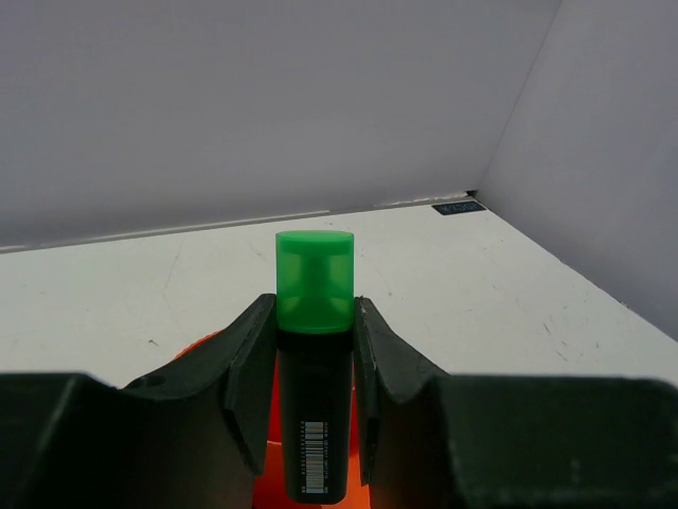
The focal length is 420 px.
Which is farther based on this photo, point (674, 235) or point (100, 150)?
point (674, 235)

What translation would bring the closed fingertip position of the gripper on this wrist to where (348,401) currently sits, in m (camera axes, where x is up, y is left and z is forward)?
(-0.030, -0.011, -0.013)

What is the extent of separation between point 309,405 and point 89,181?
0.450m

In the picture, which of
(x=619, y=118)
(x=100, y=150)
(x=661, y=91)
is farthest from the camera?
(x=619, y=118)

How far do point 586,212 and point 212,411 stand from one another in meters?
0.732

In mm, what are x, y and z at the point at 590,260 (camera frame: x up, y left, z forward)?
(-3, -415, 659)

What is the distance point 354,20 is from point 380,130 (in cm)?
16.6

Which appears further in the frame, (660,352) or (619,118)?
(619,118)

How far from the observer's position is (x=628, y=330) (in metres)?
0.527

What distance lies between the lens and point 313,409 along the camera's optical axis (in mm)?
134

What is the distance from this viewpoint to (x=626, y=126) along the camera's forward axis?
58.9 centimetres

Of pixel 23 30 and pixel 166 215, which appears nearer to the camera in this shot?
pixel 23 30

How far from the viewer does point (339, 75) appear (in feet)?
1.752

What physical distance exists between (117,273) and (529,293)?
506 millimetres

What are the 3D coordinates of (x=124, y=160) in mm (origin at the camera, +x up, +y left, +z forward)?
(112, 236, 472)

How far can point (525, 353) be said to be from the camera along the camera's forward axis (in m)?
0.456

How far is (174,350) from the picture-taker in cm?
37.3

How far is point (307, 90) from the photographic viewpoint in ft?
1.727

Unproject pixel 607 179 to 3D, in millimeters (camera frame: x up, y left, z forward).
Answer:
(119, -417, 620)

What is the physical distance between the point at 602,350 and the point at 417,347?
0.767 feet

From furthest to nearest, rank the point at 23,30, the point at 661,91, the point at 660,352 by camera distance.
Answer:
the point at 661,91, the point at 660,352, the point at 23,30

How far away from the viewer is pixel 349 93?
1.833ft

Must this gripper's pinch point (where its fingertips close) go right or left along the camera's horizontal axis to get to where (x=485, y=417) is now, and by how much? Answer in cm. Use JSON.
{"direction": "right", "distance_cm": 1.7}

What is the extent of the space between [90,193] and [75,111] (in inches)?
3.84

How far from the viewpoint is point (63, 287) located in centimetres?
40.8

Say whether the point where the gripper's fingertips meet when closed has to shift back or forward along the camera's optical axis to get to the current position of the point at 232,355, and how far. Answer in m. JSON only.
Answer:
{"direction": "back", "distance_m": 0.059}

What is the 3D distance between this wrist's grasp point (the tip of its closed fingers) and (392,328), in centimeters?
31.4
